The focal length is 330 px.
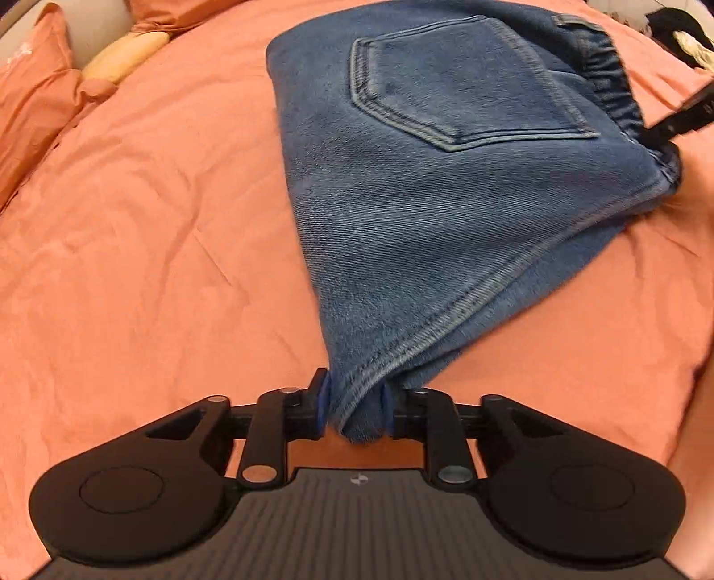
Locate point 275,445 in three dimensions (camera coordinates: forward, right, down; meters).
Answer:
(0.071, -0.019, 0.034)

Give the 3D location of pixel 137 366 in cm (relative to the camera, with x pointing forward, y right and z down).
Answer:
(17.1, -13.6, 4.3)

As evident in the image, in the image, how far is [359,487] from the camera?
57 mm

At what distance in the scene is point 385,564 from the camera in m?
0.038

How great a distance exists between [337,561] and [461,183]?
0.134 metres

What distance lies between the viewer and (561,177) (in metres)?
0.124

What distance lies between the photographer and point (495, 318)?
0.132 meters

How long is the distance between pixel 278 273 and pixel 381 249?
7.3 centimetres

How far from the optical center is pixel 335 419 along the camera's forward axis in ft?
0.403

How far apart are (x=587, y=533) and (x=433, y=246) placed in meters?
0.111

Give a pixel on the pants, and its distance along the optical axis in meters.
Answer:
[446, 178], 0.129 meters

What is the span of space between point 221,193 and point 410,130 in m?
0.145

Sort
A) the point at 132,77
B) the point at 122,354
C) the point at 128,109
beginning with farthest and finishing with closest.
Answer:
the point at 132,77, the point at 128,109, the point at 122,354

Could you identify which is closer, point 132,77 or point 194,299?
point 194,299

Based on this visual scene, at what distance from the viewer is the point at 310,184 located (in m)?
0.152

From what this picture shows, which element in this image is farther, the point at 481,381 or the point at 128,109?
the point at 128,109

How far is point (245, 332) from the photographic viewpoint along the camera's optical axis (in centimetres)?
16.8

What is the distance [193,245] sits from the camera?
0.200m
